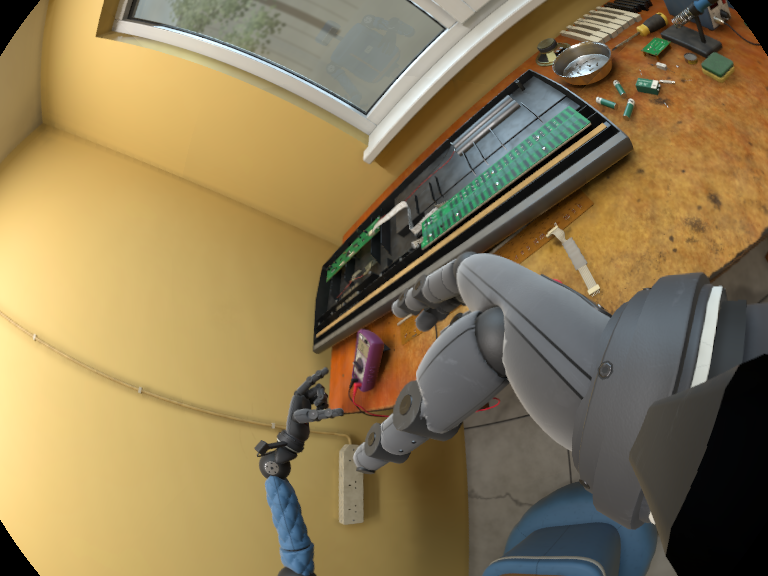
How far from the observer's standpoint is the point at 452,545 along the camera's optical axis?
2.520 feet

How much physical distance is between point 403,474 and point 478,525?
1.695ft

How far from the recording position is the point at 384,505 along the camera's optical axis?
2.417 feet

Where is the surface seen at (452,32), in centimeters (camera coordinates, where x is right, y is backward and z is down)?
(20.2, -52.6, -75.5)

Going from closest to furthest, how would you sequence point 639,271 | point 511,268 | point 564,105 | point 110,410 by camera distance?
point 511,268, point 639,271, point 564,105, point 110,410

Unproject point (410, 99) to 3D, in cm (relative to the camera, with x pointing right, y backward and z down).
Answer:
(7.8, -65.9, -55.4)

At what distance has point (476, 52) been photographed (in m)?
0.483

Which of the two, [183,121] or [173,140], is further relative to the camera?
[173,140]

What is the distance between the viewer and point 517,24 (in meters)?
0.421

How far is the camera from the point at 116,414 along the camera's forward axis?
1.293 ft

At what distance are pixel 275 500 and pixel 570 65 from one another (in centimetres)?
114.8

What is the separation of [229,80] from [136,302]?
0.717 metres

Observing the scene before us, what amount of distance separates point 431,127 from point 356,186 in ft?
1.134

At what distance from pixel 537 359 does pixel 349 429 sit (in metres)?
0.907

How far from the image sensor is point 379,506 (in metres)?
0.725

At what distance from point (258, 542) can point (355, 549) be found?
325 millimetres

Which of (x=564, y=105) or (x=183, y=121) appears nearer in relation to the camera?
(x=564, y=105)

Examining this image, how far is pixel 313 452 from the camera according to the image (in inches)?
27.93

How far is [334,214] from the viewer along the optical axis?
3.433 feet

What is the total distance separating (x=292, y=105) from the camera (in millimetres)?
659

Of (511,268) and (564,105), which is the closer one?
(511,268)

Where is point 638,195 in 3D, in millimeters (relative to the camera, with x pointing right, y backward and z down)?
(356, -243, -130)

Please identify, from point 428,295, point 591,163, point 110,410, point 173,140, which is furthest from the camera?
point 173,140
